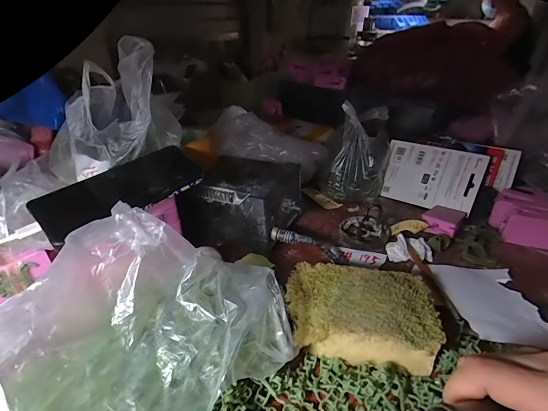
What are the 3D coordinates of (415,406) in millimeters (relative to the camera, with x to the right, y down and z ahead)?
(114, 161, 255)

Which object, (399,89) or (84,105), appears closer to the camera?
(84,105)

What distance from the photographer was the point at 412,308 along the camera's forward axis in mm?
304

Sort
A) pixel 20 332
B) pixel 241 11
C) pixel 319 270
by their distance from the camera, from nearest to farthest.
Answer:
pixel 20 332 → pixel 319 270 → pixel 241 11

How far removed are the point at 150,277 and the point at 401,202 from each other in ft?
1.472

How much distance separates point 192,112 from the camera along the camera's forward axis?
799 mm

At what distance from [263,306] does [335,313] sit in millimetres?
81

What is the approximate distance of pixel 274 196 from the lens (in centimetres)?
40.1

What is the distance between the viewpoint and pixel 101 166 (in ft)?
1.172

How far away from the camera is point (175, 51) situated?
1.709 metres

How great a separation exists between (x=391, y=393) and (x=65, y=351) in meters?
0.248

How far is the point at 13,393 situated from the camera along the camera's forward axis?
6.44 inches

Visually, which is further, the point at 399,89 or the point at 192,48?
the point at 192,48

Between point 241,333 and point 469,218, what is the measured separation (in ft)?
1.409

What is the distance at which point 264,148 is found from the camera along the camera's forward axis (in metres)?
0.512

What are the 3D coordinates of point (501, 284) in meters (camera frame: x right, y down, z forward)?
(0.272, 0.095, 0.379)

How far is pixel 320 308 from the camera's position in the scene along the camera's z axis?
302 millimetres

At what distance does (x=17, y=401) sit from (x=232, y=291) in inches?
5.75

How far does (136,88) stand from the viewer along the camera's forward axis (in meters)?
0.348

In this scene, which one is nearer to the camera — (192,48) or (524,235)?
(524,235)

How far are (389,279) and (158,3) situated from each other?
1758 mm

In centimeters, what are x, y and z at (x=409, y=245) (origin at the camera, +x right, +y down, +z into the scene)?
(18.2, 5.4, 42.8)

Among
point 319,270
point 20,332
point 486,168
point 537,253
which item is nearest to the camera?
point 20,332
